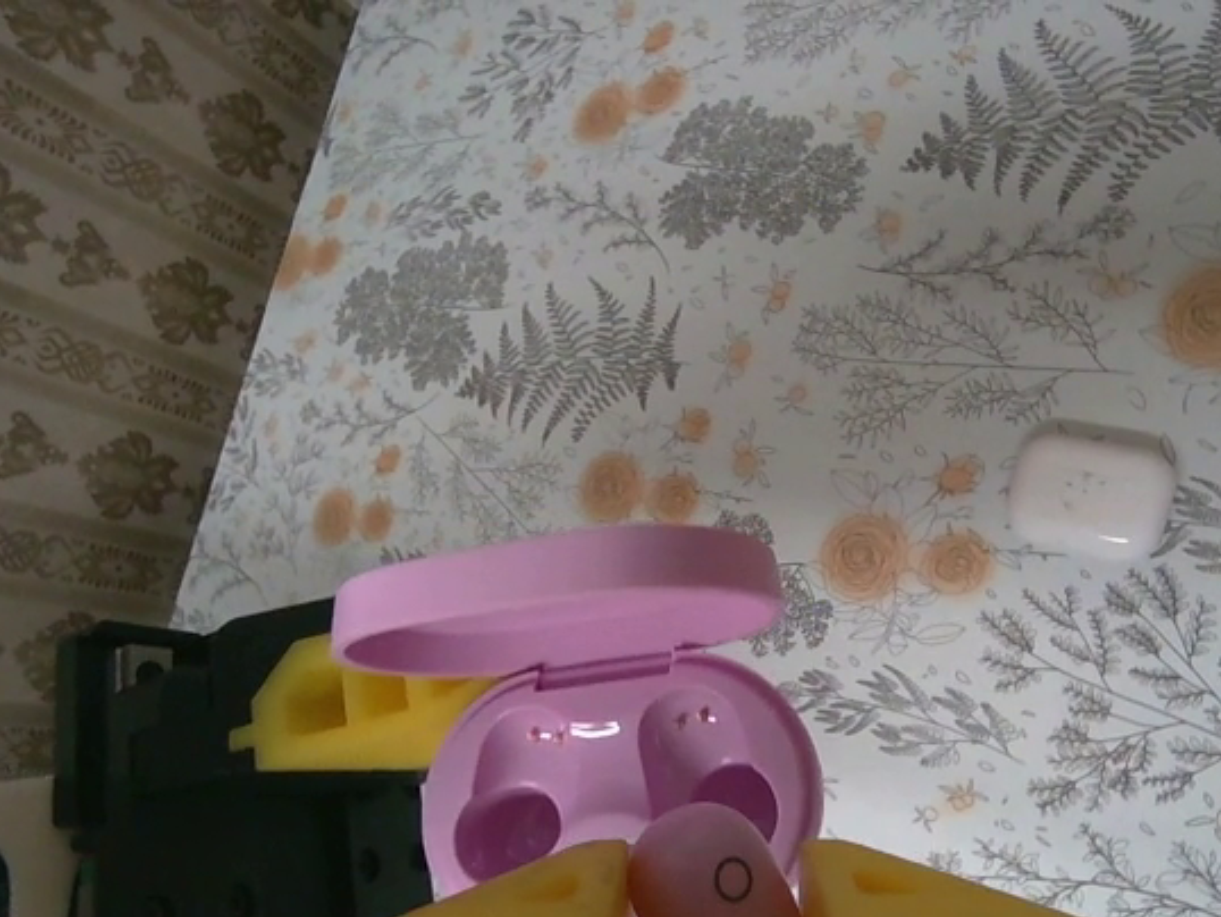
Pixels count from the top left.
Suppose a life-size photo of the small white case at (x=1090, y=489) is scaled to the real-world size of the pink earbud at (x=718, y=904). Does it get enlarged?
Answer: no
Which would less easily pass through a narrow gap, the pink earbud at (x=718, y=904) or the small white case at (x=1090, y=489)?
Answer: the small white case
